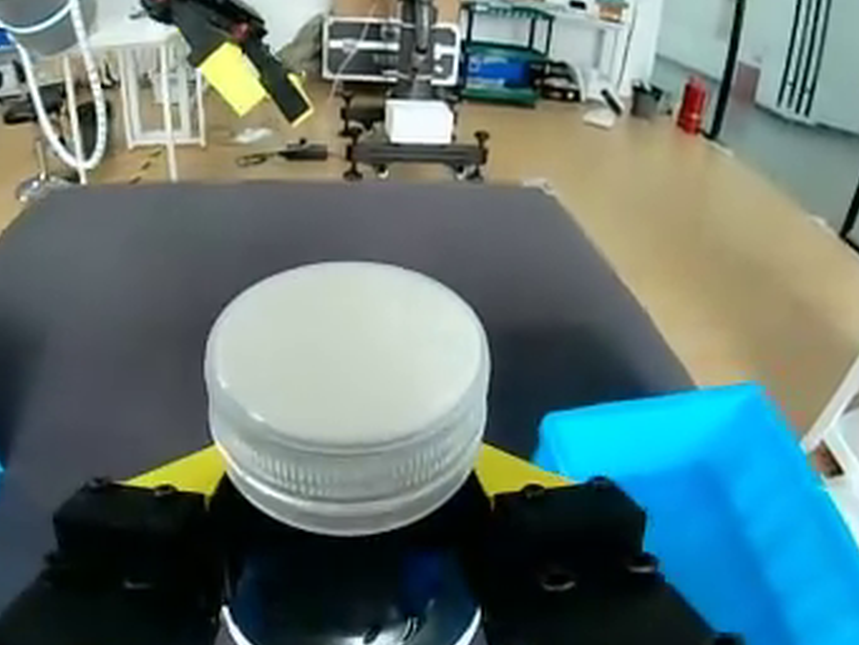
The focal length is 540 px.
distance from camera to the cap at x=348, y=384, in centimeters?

I'd say 7.4 cm.

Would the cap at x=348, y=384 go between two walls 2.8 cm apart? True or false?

False

